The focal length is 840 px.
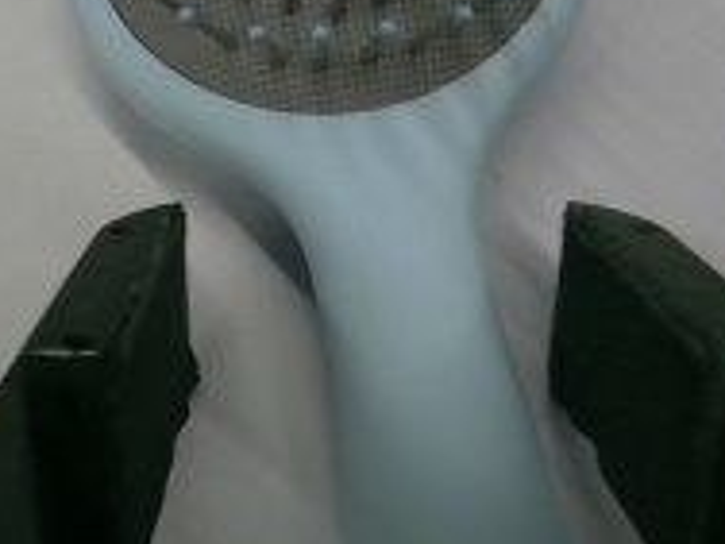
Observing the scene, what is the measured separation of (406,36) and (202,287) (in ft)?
0.149

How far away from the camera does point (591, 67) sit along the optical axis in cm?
12.5

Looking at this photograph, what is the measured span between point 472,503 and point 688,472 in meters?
0.020

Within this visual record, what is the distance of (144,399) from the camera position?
0.074 meters

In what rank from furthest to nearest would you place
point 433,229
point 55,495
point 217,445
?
point 217,445, point 433,229, point 55,495

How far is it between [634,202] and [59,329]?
8.3 cm

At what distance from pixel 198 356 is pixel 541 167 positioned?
0.055 metres

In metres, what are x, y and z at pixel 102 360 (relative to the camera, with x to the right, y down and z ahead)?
(-0.021, 0.007, 0.065)

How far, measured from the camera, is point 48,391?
65mm

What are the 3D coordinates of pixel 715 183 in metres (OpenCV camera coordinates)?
(0.049, -0.013, 0.121)

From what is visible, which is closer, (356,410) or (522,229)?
(356,410)

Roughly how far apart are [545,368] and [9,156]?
80mm

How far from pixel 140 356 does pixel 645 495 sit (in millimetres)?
48

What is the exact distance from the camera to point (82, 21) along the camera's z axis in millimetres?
97

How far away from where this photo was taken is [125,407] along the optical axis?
6.9cm

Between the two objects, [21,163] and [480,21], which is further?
[21,163]

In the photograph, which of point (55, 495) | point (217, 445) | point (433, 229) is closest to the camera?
point (55, 495)

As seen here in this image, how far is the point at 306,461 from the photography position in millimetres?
110

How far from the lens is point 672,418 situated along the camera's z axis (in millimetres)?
74

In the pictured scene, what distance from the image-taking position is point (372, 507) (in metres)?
0.085

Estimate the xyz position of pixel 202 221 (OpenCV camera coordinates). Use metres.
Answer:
(-0.023, -0.007, 0.117)

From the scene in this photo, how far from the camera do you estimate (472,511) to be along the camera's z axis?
83mm

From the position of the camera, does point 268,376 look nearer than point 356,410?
No
